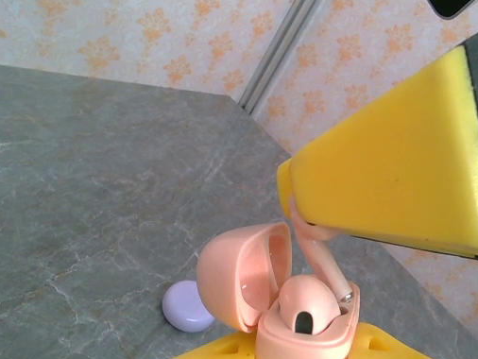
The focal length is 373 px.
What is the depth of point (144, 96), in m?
0.59
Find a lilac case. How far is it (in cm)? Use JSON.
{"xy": [186, 306], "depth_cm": 32.0}
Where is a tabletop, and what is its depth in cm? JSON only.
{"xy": [92, 174], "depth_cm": 40.2}
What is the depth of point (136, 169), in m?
0.45
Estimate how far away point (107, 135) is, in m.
0.47
